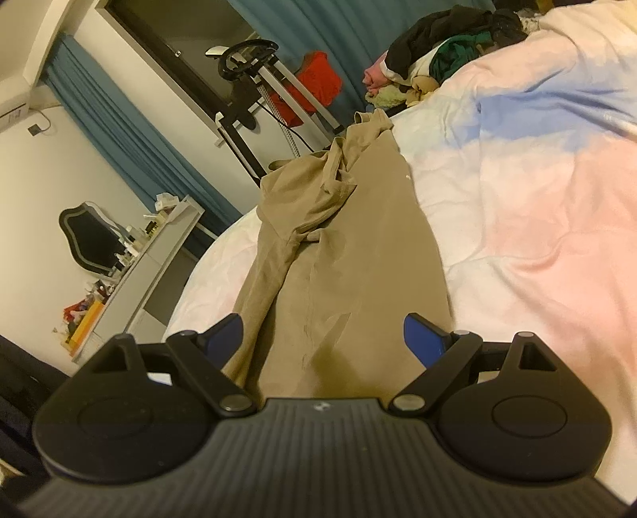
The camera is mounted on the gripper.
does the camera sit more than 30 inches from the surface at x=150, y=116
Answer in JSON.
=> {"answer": true}
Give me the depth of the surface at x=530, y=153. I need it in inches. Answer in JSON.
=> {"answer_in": 9.2}
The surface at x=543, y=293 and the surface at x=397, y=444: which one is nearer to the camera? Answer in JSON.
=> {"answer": "surface at x=397, y=444"}
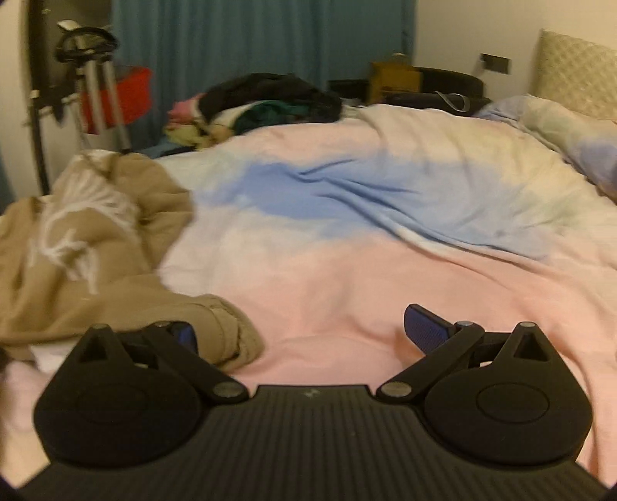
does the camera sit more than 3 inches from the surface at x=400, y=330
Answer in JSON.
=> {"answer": true}
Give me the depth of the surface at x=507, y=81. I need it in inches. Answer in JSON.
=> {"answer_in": 42.1}
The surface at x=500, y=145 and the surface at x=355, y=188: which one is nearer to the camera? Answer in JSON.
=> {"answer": "surface at x=355, y=188"}
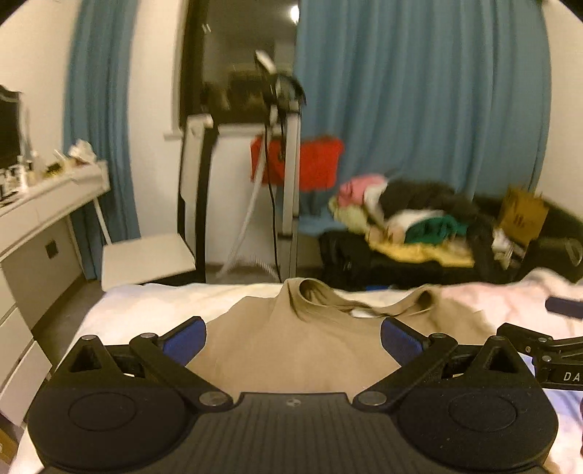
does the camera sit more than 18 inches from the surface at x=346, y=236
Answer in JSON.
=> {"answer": true}
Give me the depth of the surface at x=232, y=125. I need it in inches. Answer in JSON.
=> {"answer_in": 50.0}
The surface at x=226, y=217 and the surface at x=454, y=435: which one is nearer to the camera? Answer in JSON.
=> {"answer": "surface at x=454, y=435"}
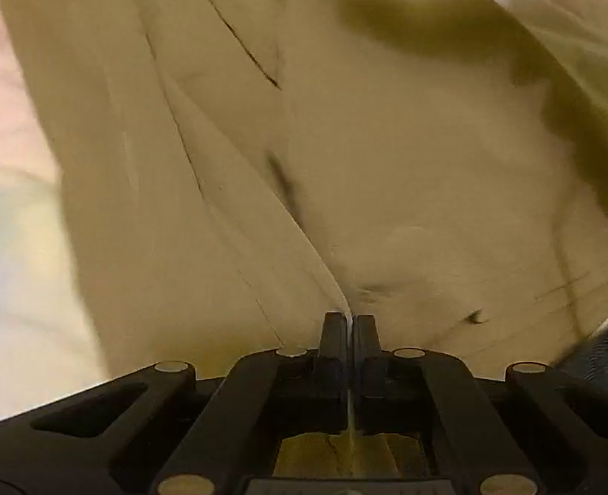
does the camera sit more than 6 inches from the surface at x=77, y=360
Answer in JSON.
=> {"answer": true}
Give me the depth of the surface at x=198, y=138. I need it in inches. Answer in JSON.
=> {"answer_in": 8.5}
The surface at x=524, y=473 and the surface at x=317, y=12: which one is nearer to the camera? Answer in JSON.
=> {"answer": "surface at x=524, y=473"}
